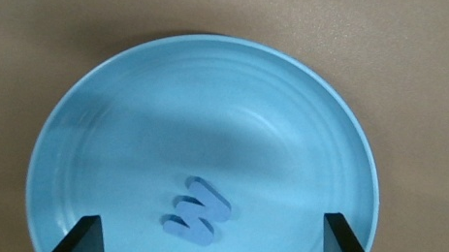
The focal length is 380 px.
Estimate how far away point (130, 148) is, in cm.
22.2
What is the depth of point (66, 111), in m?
0.201
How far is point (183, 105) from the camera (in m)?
0.219
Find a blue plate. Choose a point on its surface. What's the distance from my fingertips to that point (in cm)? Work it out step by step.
Where the fingertips would meet: at (214, 219), depth ≈ 16.4 cm
Blue plate: at (220, 110), depth ≈ 22.1 cm
Ahead = object depth - fingertip depth = 22.1 - 16.4 = 5.7 cm
Right of the fingertips ≈ 0.0 cm
Down from the fingertips ≈ -4.4 cm
Straight-line distance = √(ahead² + right² + down²) = √(5.7² + 0.0² + (-4.4)²) = 7.2 cm
